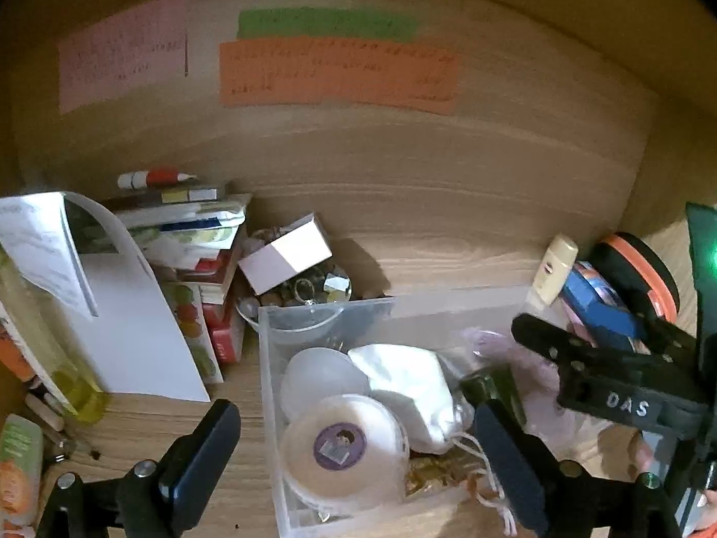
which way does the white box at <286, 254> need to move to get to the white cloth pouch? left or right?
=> Right
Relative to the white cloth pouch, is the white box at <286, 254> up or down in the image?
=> Up
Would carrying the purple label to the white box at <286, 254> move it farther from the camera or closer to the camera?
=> Farther
